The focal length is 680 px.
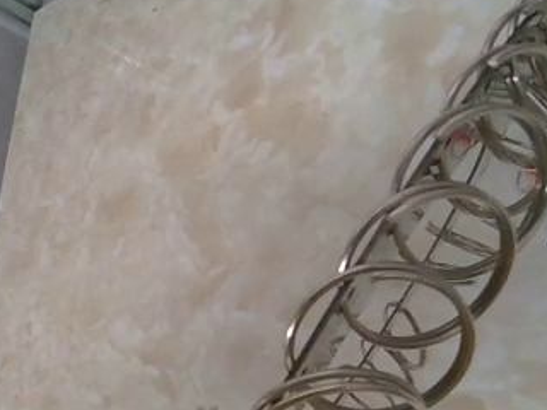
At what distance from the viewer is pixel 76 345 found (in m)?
0.533

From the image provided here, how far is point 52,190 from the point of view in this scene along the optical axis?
0.633 metres

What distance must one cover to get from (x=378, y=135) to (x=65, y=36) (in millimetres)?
433

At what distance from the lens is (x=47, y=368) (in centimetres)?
55.1

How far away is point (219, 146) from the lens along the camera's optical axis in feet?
1.615

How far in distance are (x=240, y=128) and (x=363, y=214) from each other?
13.2 centimetres

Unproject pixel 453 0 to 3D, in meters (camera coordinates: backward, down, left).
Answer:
(-0.401, -0.113, -0.099)

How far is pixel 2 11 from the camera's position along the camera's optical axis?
801mm

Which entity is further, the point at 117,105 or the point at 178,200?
the point at 117,105

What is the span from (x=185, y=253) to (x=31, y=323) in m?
0.201

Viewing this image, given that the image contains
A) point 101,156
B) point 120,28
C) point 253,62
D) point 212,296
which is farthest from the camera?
point 120,28

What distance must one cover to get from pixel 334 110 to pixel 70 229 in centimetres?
28.0

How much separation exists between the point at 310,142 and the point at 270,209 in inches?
1.91

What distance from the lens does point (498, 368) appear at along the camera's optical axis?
0.316 meters

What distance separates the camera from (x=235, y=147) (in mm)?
481

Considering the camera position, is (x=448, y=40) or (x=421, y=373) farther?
(x=448, y=40)

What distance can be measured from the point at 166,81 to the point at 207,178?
0.116 meters

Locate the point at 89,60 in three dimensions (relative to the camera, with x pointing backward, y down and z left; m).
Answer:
(-0.658, -0.140, 0.179)

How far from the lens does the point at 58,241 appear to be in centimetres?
59.9

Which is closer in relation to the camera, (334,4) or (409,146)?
(409,146)

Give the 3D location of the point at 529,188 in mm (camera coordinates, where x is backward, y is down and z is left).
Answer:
(-331, -7, -119)

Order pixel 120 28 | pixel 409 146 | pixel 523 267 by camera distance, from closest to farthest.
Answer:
1. pixel 523 267
2. pixel 409 146
3. pixel 120 28

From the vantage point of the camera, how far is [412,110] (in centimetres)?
39.4
